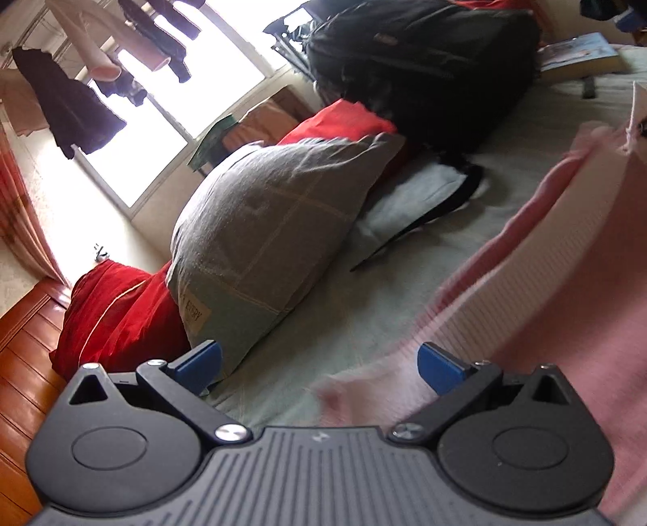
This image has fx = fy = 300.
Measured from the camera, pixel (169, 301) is 57.5 cm away.
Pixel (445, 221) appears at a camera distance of 31.1 cm.
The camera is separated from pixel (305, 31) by 130.0 cm.
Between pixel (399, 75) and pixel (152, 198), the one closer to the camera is pixel (399, 75).
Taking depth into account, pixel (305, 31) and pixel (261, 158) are 141.2 cm apart.
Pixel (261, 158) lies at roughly 50.0 cm from the camera.
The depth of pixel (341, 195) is 39.8 cm.
